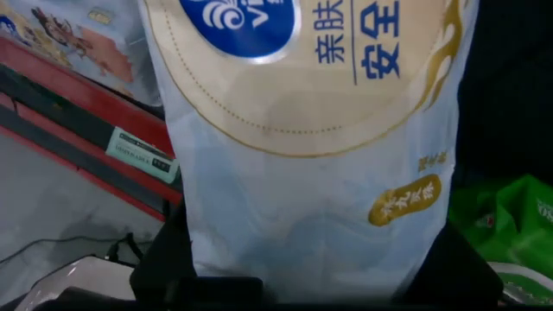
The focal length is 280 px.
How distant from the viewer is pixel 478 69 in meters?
0.397

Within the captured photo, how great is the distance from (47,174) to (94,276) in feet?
1.873

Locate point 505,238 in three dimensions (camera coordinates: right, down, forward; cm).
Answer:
(18.2, 6.5, 21.8)

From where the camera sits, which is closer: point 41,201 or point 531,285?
point 531,285

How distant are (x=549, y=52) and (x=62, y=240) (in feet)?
4.774

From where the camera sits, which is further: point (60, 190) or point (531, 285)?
point (60, 190)

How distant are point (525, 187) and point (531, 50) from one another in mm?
260

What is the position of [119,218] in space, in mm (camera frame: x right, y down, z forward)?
(-628, 258, 1146)

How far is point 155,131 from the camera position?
32.4cm

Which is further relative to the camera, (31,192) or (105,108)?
(31,192)

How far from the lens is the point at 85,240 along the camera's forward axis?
43.40 inches

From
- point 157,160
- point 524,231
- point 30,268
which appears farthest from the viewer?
point 30,268

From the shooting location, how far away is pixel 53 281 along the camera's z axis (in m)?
0.806

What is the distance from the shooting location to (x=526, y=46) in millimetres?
367

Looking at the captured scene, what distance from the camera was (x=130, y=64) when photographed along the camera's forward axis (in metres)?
0.227

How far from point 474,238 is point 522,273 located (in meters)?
0.037

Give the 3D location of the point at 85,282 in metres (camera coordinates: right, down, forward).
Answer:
(-0.552, 0.372, 0.825)

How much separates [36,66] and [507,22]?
1.926ft

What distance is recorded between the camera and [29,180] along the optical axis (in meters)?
1.124

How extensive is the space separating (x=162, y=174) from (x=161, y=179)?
0.052 ft

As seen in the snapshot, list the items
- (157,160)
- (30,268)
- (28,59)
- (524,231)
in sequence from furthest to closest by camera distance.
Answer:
(30,268) → (157,160) → (28,59) → (524,231)

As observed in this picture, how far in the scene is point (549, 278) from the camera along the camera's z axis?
209 mm

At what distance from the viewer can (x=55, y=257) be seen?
1.066m
